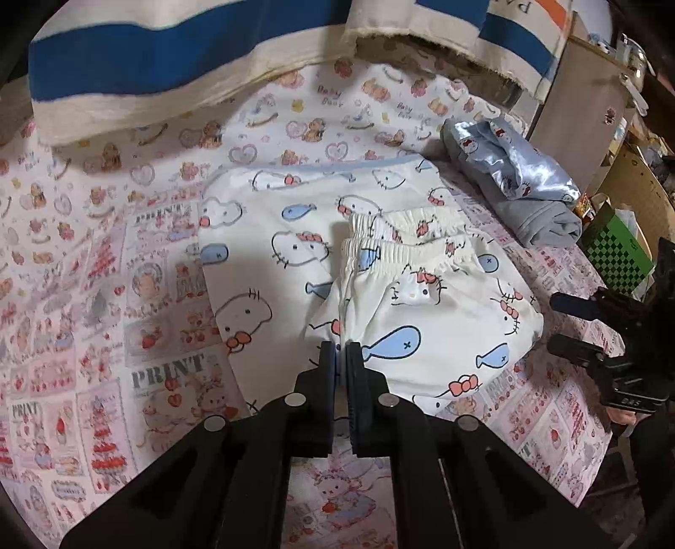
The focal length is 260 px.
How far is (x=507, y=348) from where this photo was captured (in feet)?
0.480

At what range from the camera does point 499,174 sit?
27.3cm

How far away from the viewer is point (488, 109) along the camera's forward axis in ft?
1.160

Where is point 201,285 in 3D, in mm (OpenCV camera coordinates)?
(-96, 2, 167)

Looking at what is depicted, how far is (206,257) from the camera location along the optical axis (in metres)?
0.160

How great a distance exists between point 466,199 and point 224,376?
1.203ft

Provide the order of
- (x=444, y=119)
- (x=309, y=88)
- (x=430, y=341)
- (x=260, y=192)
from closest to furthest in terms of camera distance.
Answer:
(x=430, y=341)
(x=260, y=192)
(x=309, y=88)
(x=444, y=119)

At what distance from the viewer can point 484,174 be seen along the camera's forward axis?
311mm

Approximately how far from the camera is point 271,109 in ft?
0.798

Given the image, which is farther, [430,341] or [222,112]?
[222,112]

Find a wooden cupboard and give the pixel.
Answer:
(590, 101)

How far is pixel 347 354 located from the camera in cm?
11.3

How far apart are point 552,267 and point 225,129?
1.525 ft

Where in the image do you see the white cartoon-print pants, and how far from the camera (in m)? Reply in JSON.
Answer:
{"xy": [422, 304], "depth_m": 0.152}

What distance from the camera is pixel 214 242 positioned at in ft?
0.543

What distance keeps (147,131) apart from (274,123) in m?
0.152

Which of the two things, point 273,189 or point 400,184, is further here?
point 400,184

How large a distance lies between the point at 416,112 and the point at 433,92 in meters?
0.046

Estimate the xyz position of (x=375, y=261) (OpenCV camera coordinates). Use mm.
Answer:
(25, -13, 161)
